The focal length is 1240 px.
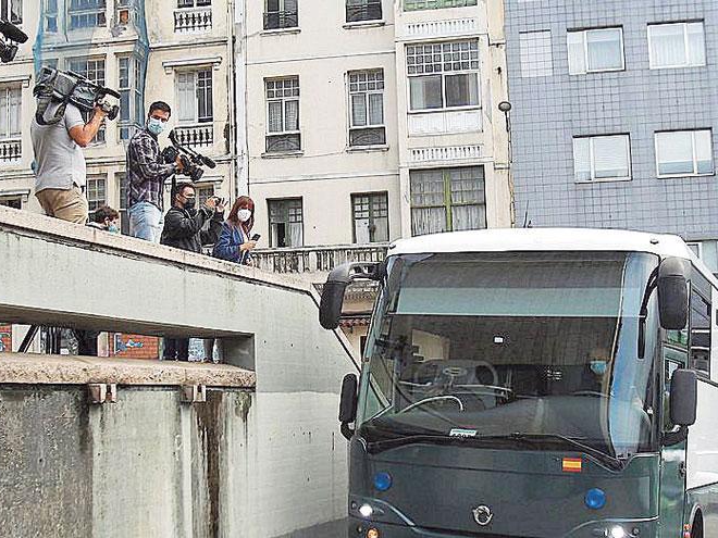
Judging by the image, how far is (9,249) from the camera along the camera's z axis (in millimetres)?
7968

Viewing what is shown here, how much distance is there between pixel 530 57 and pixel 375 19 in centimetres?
425

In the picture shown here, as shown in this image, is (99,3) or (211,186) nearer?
(99,3)

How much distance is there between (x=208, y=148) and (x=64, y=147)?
74.7ft

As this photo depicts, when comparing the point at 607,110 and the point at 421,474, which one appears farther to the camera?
the point at 607,110

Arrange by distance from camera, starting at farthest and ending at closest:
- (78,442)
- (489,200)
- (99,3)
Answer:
(489,200) → (99,3) → (78,442)

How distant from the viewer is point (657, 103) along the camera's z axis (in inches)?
1268

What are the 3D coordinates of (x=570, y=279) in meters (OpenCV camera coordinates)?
(1.64, 0.08, 9.65)

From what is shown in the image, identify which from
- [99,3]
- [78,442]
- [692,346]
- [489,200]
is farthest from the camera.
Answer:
[489,200]

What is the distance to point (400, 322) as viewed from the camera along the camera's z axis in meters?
9.86

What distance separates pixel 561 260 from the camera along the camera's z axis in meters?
9.79

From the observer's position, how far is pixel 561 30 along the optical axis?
32929 millimetres

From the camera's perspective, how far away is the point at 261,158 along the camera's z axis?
32.2 meters

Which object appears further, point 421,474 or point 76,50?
point 76,50

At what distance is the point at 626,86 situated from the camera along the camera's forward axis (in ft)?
106

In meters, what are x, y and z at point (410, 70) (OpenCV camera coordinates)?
(1.31, -5.06, 31.47)

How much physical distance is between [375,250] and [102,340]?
16.3 meters

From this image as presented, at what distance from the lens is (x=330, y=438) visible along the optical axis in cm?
1397

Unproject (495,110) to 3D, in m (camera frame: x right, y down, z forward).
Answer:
(3.48, -4.05, 31.66)

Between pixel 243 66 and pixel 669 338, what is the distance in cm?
2443

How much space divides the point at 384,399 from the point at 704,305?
131 inches

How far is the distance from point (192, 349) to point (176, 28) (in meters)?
20.1

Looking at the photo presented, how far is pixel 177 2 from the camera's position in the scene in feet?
109
